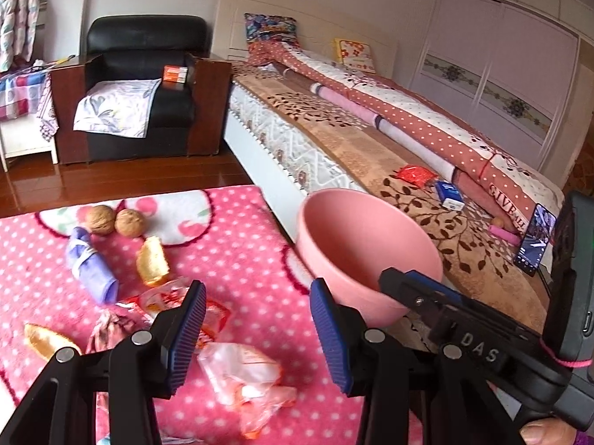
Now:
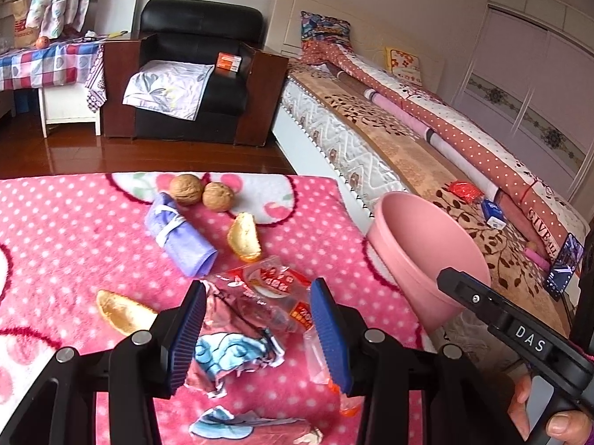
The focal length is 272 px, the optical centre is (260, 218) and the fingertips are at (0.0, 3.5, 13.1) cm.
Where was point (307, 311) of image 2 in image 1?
[204, 333]
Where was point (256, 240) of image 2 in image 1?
[164, 263]
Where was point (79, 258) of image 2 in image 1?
[15, 296]
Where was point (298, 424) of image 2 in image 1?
out of view
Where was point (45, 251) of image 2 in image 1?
out of view
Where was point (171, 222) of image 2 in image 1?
[82, 255]
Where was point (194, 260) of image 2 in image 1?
[100, 290]
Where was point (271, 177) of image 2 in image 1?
[187, 195]
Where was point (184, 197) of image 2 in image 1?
[97, 228]
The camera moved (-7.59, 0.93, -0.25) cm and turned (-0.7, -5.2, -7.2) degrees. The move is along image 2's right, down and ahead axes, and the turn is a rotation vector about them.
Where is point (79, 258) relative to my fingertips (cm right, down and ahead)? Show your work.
Match in image 1: (15, 296)
Lens distortion: too large to triangulate
Estimated depth ≈ 21.3 cm
Right of the camera ≈ -17.0 cm
Down from the camera ≈ 3.8 cm
From the fingertips = (right, down, depth) - fingertips = (-17.0, 3.8, 21.3) - (0.0, 3.5, 13.1) = (-17.0, 0.3, 8.2) cm
Between the fingers? no
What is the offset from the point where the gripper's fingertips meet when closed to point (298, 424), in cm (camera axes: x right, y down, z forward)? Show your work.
Match in image 1: out of view, so can't triangulate
Estimated depth ≈ 13.9 cm
Right of the camera ≈ 2.5 cm
Down from the camera ≈ 13.5 cm
From the fingertips = (right, down, depth) - fingertips = (2.5, 13.5, 13.9) - (0.0, 3.5, 13.1) = (2.5, 10.0, 0.8) cm
Between the fingers? no
